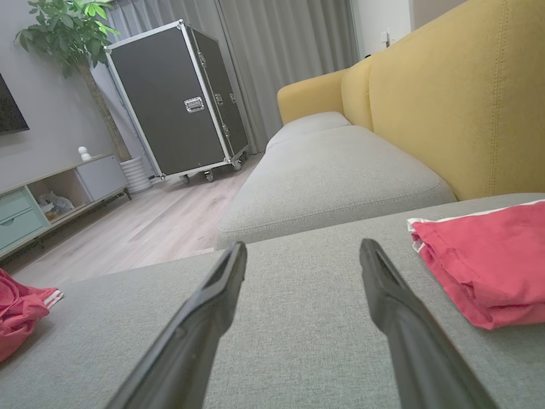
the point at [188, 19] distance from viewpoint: 11.0 feet.
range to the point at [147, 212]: 7.9 feet.
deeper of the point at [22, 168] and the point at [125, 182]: The point at [125, 182].
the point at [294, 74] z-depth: 11.1 feet.
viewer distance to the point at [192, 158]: 8.9 feet.
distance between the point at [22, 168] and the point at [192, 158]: 4.3 feet.
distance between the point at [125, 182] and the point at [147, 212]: 2.5 feet.
